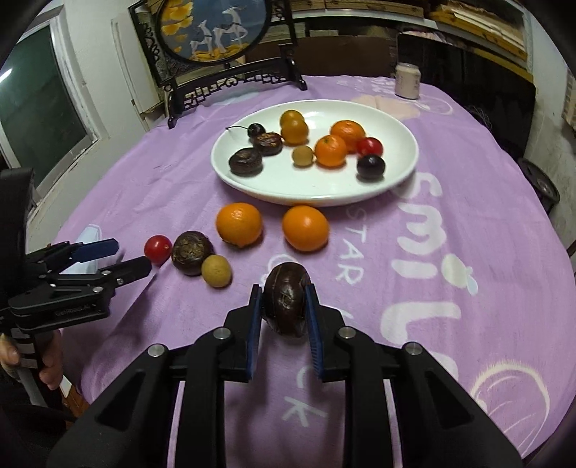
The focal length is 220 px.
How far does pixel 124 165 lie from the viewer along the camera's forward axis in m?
0.40

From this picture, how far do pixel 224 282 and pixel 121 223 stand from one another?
0.21 meters

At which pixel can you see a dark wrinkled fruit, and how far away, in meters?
[192, 252], 0.176 meters

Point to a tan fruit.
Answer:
(215,270)

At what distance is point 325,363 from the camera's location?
6.6cm

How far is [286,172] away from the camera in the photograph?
9.67 inches

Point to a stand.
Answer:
(215,39)

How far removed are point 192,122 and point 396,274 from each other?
505mm

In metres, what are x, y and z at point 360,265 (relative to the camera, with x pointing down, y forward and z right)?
(0.024, 0.167, 0.059)

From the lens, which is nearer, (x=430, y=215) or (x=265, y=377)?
(x=265, y=377)

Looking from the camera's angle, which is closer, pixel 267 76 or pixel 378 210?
pixel 378 210

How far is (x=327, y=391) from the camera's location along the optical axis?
0.368 feet

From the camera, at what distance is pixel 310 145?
0.913ft

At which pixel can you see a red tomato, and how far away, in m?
[157,248], 0.184 m

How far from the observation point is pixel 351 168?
0.23 meters

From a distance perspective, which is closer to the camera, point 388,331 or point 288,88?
point 388,331

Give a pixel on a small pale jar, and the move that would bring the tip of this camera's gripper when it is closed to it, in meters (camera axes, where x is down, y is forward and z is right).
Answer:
[407, 80], offset (-0.398, 0.235, 0.285)

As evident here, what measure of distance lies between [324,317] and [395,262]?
0.10m

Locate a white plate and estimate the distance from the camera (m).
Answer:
(317, 196), 0.171 m

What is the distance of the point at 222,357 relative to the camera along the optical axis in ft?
0.23

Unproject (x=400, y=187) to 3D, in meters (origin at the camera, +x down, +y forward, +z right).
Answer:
(-0.052, 0.213, 0.125)

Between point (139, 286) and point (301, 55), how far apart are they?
1.29m

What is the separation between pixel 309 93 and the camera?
0.47m
